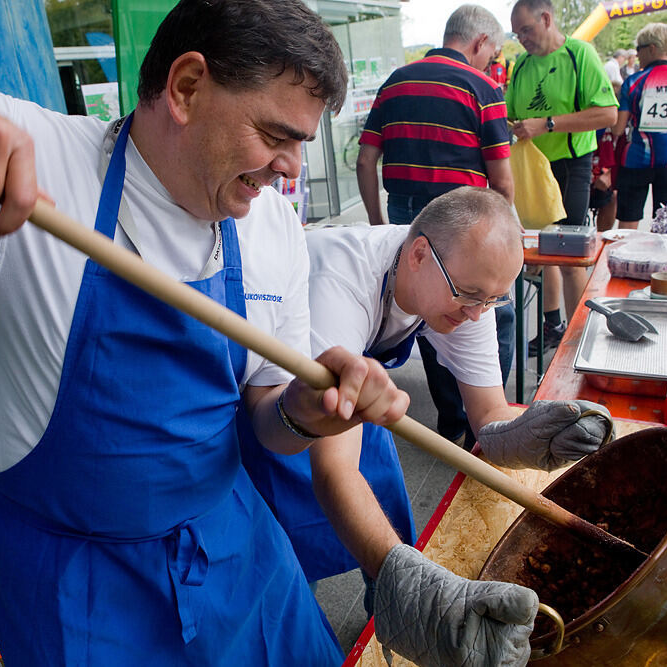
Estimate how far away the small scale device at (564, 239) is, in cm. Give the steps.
Opposite edges: (538, 240), (596, 242)
True size ≈ 32.8 cm
Apparent size = sqrt((596 - 538)^2 + (242 - 240)^2) = 58 px
Focal length ≈ 640 px
Depth = focal length * true size / apparent size = 640 * 32.8 / 58 = 361.9 cm
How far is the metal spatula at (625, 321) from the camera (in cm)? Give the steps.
Opposite edges: (585, 306), (656, 329)
True size ≈ 27.1 cm
Apparent size = sqrt((656 - 585)^2 + (329 - 306)^2) = 75 px
Depth = focal length * true size / apparent size = 640 * 27.1 / 75 = 231.3 cm
